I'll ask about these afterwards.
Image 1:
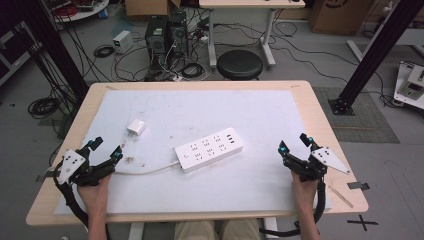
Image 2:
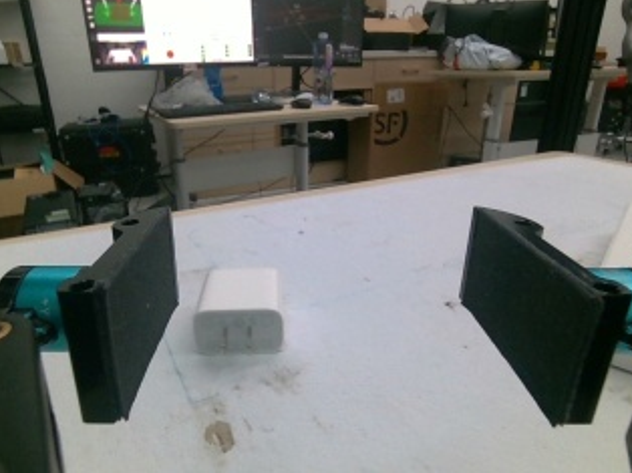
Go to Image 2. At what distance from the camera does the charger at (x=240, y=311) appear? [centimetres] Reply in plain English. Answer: Roughly 22.5 cm from the viewpoint.
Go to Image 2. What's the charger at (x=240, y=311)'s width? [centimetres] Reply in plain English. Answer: About 4.2 cm, judging by the image.
